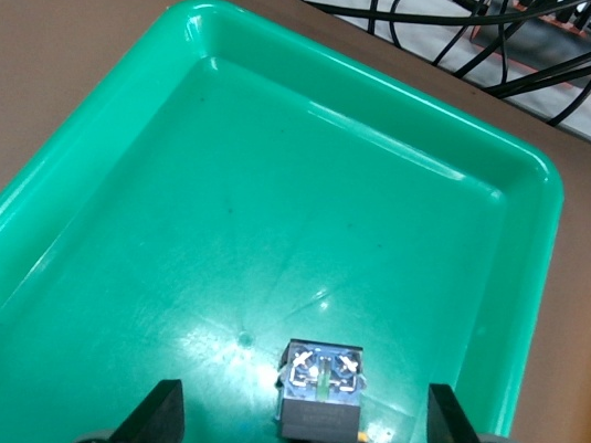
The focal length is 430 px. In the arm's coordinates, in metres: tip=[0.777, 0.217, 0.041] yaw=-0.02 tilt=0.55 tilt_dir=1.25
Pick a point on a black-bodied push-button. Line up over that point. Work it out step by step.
Black-bodied push-button: at (322, 387)
Where the gripper would land: (304, 397)
Offset right in the picture ≈ 0.007 m
Offset up in the picture ≈ 0.004 m
Picture right, in the arm's axes = (cos(yaw), sin(yaw)) = (cos(-0.02), sin(-0.02)) = (1.000, -0.020)
Picture up, in the arm's axes = (-sin(yaw), cos(yaw)) = (0.020, 1.000)
Move = offset right · picture right + offset up · picture up = 0.007 · (1.000, -0.020) + 0.004 · (0.020, 1.000) = (0.007, 0.004) m
New position = tip + move = (0.777, 0.217) + (0.007, 0.004) = (0.784, 0.221) m
Length of the move = √(0.007² + 0.004²) = 0.008 m
Lined up before moving (within 0.02 m)? 0.008 < 0.02, so yes
